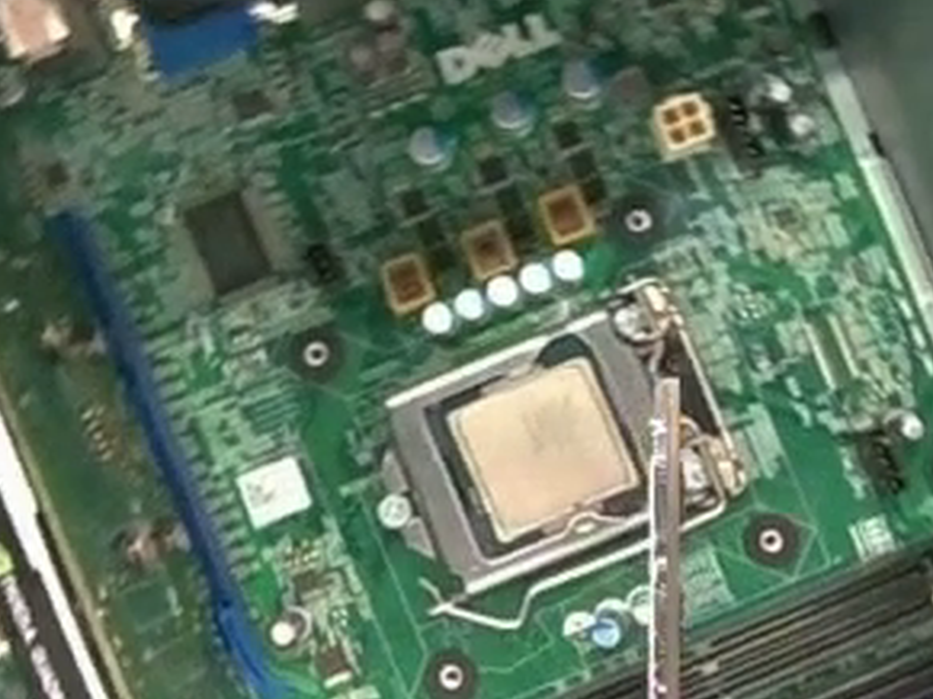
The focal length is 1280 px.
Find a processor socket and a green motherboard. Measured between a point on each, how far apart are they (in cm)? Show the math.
Processor socket: pixel (514, 460), depth ≈ 26.9 cm
Green motherboard: pixel (309, 322), depth ≈ 27.4 cm
Offset across the image ≈ 5.3 cm
Depth offset = 27.4 − 26.9 = 0.5 cm
Straight-line distance = √(offset across the image² + depth offset²) = √(5.3² + 0.5²) = 5.3 cm
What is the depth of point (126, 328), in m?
0.266
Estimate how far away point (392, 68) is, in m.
0.274
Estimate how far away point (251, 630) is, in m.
0.267
